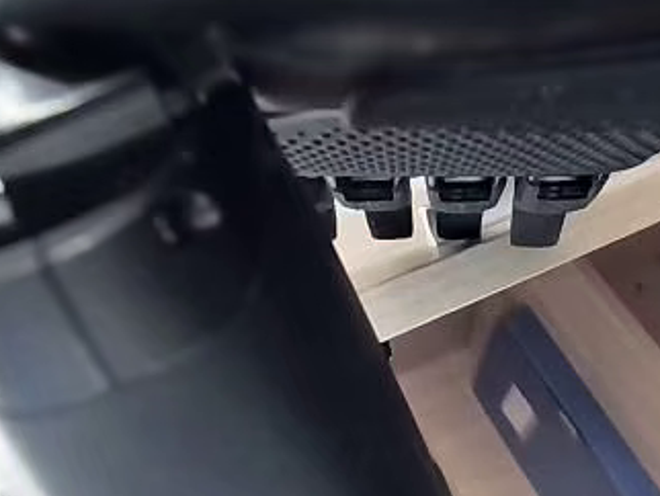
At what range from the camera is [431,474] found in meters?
0.07

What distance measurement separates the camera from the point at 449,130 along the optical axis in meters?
0.06

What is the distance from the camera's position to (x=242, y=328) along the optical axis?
0.05 metres

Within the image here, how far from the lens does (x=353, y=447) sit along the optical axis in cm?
5.7

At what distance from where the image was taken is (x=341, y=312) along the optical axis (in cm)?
5.9

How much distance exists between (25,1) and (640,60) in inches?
1.85

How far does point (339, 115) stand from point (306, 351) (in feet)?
0.07

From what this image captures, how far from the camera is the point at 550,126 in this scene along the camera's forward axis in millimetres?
62

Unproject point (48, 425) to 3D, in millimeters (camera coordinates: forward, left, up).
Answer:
(51, 22, -14)

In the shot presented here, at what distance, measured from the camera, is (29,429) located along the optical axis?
0.05 metres

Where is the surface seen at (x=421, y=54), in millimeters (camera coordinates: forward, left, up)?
(51, -7, 15)

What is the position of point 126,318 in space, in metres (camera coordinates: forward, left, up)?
(0.048, 0.015, -0.005)

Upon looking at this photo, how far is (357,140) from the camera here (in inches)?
2.68

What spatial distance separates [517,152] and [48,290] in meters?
0.05

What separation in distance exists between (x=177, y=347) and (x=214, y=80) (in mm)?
21

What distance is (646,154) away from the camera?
0.241ft
